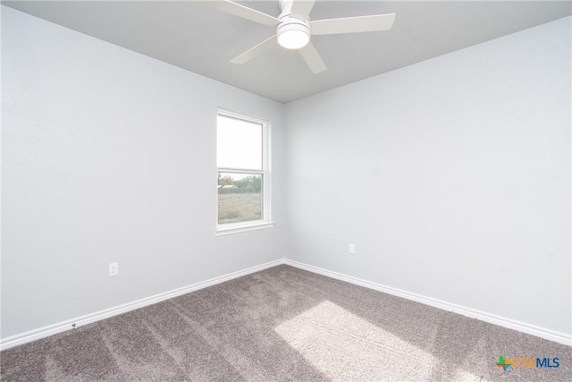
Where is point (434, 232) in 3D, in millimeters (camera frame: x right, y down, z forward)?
(1454, 402, 2572)

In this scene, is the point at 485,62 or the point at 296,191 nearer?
the point at 485,62

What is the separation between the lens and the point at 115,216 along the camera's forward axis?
7.74 ft

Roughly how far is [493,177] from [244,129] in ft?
9.18

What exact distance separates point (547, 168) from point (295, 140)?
2651mm

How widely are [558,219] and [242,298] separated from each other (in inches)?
108

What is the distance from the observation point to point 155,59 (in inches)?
102

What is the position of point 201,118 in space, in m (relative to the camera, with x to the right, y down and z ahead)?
(-0.96, -0.82, 2.99)

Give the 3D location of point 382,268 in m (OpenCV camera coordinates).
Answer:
(1.08, 0.87, 2.93)

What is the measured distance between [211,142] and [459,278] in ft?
9.52

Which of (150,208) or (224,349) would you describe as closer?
(224,349)

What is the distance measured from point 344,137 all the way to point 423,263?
165 centimetres

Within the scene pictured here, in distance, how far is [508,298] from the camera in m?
2.18

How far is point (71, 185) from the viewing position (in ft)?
6.98

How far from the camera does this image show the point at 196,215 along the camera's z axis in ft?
9.66

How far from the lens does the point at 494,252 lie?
2.25m

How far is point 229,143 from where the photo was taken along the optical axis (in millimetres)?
3393

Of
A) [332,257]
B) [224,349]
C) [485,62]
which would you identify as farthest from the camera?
[332,257]

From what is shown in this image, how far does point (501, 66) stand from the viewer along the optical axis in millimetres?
2193

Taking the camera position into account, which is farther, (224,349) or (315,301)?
(315,301)

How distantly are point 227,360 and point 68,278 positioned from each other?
147 centimetres

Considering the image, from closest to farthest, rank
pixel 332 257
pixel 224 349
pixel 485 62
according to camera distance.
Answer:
pixel 224 349 < pixel 485 62 < pixel 332 257

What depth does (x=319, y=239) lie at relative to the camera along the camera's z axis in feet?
11.6
